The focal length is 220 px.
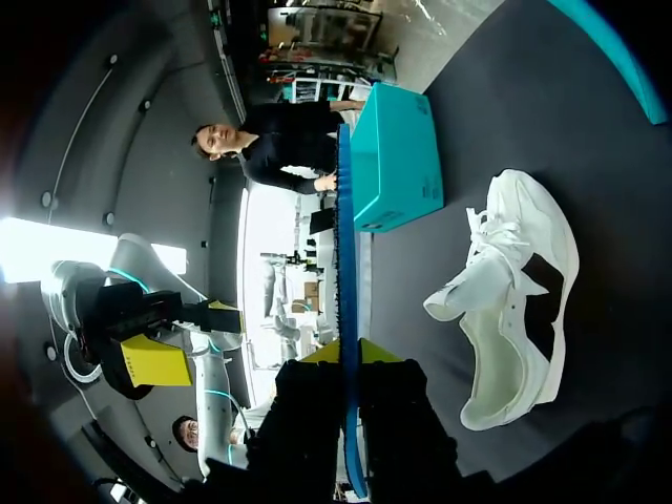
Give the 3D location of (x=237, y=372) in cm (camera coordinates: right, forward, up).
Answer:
(-262.8, 408.6, -261.0)

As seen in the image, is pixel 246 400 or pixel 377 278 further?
pixel 246 400

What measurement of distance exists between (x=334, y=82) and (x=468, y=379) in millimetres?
3508

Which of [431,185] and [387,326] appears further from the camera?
[387,326]

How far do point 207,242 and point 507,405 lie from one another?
204.11 inches

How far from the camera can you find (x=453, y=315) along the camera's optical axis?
0.18 meters

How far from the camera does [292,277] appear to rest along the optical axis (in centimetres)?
412.0

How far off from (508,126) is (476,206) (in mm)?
147

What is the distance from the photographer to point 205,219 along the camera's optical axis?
3.93 meters

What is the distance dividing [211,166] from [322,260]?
3.86 meters

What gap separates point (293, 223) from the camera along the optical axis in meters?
4.37

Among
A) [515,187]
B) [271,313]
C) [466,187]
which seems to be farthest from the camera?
[271,313]

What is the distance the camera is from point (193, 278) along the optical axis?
3.56m

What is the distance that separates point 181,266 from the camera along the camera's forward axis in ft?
6.29

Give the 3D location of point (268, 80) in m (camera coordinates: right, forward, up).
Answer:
(-1.194, 2.200, 2.529)

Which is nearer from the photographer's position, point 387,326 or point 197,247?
point 387,326

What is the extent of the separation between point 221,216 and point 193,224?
78.8 cm

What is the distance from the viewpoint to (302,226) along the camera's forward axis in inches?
163.49

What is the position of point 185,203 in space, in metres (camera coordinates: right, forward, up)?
(-3.052, 3.096, 1.011)

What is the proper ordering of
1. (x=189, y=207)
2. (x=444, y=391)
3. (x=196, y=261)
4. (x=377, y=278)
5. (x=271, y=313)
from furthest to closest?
(x=196, y=261) > (x=189, y=207) > (x=271, y=313) > (x=377, y=278) > (x=444, y=391)

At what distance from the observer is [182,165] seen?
9.015 feet

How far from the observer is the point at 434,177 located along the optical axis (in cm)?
40.0

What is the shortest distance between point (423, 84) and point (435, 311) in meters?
2.50
